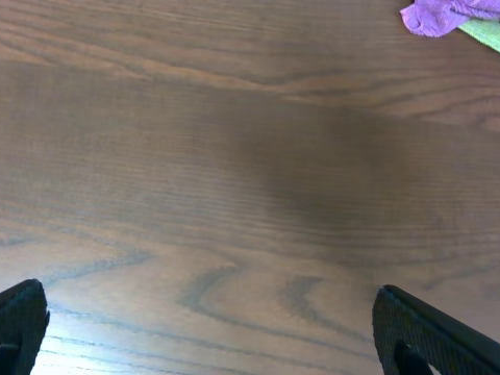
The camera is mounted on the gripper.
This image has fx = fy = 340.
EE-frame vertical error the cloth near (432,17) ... Up by 8.8 centimeters
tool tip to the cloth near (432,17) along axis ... 35.4 centimeters
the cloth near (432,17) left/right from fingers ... Right by 25.4 centimeters
